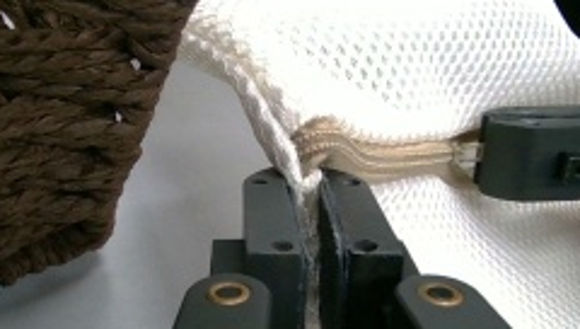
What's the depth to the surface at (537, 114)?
The surface at (537, 114) sits about 15.5 centimeters away.
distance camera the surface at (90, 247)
Maybe 11.0 centimeters.
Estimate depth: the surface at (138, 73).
8.1 centimeters.
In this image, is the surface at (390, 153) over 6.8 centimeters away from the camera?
Yes
